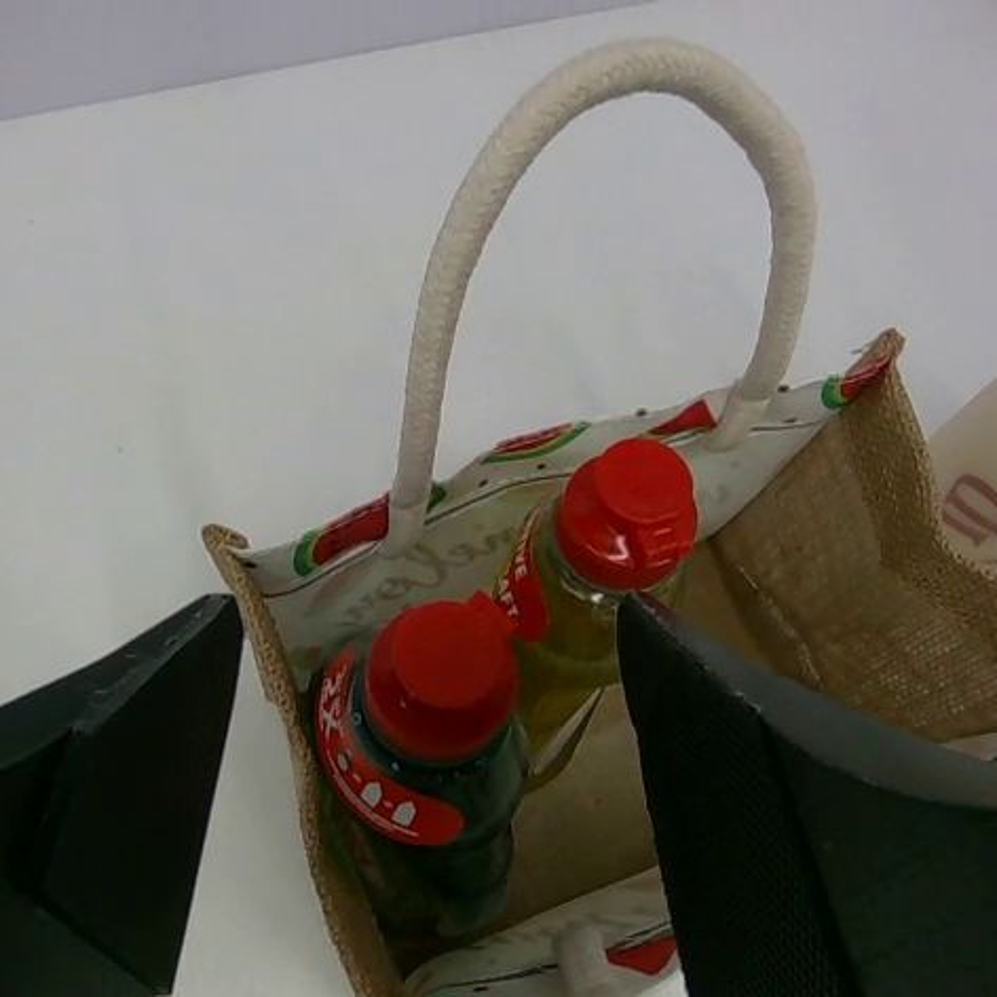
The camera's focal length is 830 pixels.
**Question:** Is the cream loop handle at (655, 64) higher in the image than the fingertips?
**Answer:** Yes

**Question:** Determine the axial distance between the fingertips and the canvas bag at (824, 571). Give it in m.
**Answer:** ~0.087 m

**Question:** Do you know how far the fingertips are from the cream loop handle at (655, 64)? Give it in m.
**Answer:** ~0.114 m

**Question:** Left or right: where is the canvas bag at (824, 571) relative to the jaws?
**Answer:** Right

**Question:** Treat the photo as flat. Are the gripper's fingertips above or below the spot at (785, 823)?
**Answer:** Above

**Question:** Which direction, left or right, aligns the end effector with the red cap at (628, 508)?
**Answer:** Right

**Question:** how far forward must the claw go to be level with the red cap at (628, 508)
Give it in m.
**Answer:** ~0.027 m

